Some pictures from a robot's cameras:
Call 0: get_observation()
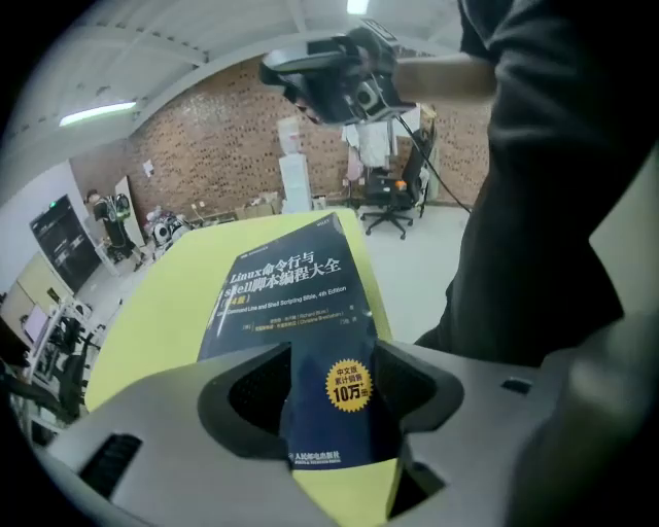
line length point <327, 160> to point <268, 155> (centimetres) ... 95
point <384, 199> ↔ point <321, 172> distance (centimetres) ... 124
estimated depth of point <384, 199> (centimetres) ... 160
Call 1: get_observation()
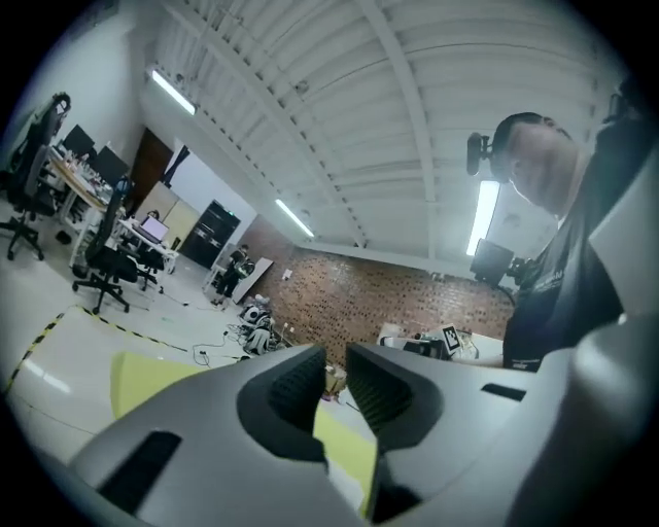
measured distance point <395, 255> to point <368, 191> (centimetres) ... 146
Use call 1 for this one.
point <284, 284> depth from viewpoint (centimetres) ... 447
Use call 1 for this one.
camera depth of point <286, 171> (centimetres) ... 269
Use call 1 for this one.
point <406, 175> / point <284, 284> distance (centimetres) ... 400
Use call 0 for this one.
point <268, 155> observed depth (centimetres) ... 205
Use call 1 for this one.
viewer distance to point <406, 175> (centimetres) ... 178
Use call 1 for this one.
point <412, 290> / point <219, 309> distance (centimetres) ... 418
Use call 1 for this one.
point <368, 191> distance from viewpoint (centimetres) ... 236
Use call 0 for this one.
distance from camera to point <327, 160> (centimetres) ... 212
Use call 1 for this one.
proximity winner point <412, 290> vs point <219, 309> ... point <412, 290>
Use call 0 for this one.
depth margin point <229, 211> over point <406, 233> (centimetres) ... 82
